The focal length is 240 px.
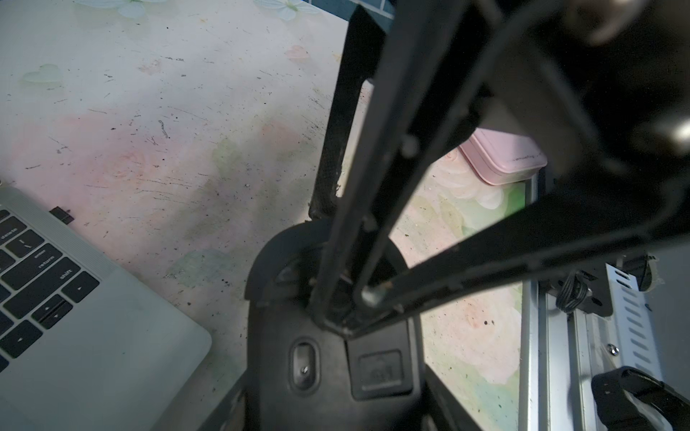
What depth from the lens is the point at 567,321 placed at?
9.28 inches

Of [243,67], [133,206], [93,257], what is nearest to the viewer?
[93,257]

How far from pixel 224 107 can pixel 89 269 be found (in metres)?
0.20

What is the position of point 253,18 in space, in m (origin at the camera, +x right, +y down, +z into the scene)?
(-0.131, -0.314, 0.381)

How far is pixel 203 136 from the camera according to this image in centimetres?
25.6

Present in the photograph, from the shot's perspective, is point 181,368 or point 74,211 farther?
point 74,211

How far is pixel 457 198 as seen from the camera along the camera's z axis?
0.28 metres

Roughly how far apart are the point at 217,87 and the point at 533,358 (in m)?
0.42

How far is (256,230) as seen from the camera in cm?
21.8

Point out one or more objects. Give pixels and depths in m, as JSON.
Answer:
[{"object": "small dark block", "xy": [61, 216], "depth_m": 0.189}]

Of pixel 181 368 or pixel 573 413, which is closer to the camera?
pixel 181 368

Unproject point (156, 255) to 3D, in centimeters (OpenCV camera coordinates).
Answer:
(-14.4, 1.8, 19.2)

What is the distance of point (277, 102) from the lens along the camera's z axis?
301mm

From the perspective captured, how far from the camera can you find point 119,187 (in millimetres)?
213

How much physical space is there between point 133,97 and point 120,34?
0.391ft

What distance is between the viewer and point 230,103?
11.22 inches

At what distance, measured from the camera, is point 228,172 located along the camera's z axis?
0.24m

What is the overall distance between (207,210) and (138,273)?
0.223ft
